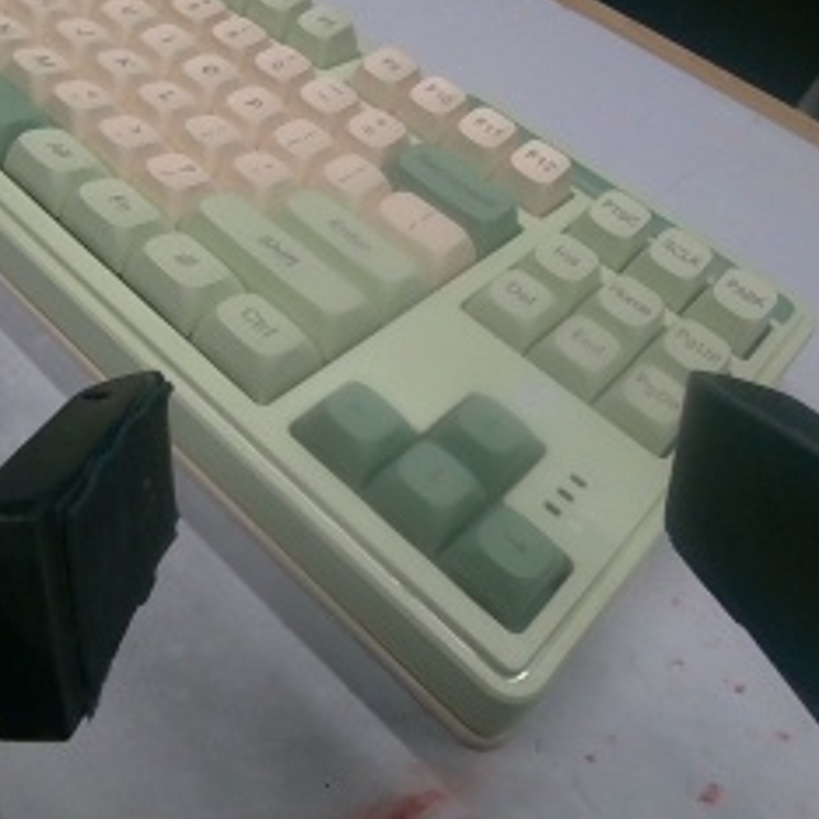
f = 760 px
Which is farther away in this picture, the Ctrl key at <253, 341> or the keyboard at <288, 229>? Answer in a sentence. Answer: Measured from the camera, the farther of the Ctrl key at <253, 341> and the keyboard at <288, 229> is the keyboard.
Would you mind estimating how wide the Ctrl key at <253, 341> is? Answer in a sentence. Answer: The estimated width of the Ctrl key at <253, 341> is 2.2 centimetres.
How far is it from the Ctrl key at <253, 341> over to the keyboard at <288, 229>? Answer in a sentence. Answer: The distance separating the Ctrl key at <253, 341> and the keyboard at <288, 229> is roughly 4.1 centimetres.
